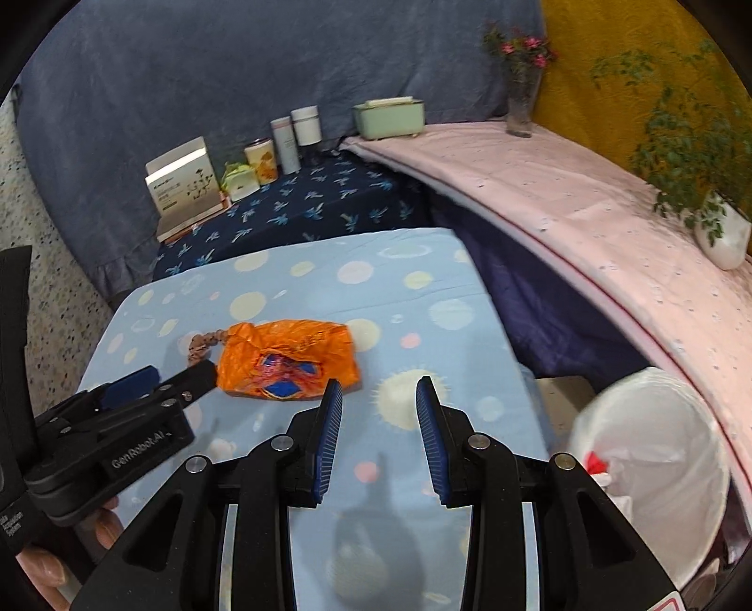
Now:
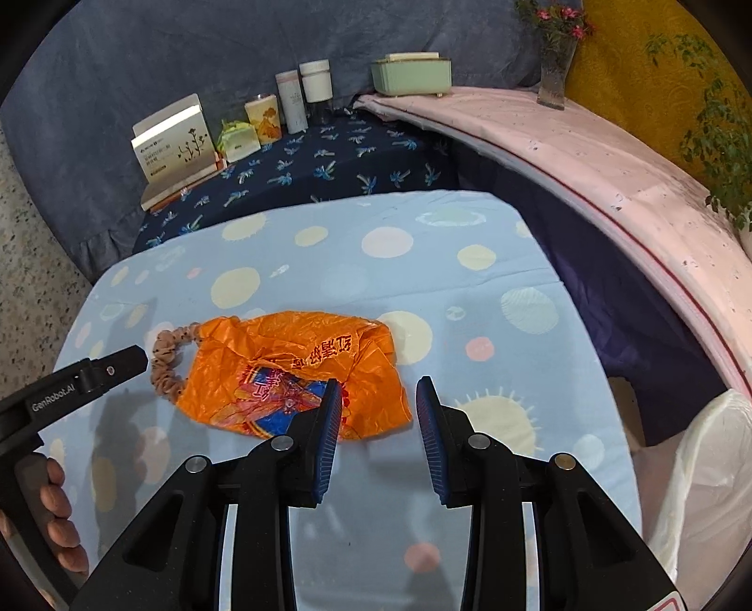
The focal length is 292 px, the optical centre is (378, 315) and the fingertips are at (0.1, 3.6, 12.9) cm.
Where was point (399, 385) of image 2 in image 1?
[353, 361]
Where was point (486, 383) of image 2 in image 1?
[412, 361]
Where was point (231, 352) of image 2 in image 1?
[249, 344]
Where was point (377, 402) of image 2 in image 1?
[339, 371]
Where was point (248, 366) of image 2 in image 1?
[260, 354]
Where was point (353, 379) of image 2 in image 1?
[326, 359]
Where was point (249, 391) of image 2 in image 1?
[260, 370]
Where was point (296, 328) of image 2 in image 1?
[291, 330]
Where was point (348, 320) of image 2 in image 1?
[324, 324]
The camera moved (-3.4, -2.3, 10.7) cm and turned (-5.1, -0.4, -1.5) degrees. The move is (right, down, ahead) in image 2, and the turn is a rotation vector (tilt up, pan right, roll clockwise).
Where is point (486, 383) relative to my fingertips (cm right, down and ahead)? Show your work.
In image 1: (412, 361)
Lens distortion: too large to triangulate
Estimated depth: about 17.3 cm
Right of the camera: about 6.9 cm
Down from the camera: about 4.3 cm
Offset = (right, down, depth) - fingertips = (6.9, 4.3, 17.3) - (0.1, 3.6, 12.9) = (6.8, 0.7, 4.4) cm
Between the fingers? no
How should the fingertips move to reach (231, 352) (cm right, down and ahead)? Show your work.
In image 1: (249, 344)
Lens distortion: noticeable, but triangulation still works here
Without the rotation = (249, 344) rotated by (5.1, 0.4, 1.5) degrees = (252, 315)
Parallax in y = 315 - 352 = -37 px
Pixels from centre = 315 - 315 = 0 px
Depth = (focal length * move down - pixels from centre * move ahead) / parallax = (292 * (-2.3) - 0 * 10.7) / (-37) = (-671.6 - 0) / (-37) = -671.6 / (-37) = 18.2 cm
Right of the camera: about -10.1 cm
Down from the camera: about 2.5 cm
Offset = (right, down, depth) - fingertips = (-10.1, 2.5, 18.2) - (0.1, 3.6, 12.9) = (-10.2, -1.1, 5.3) cm
Between the fingers? no
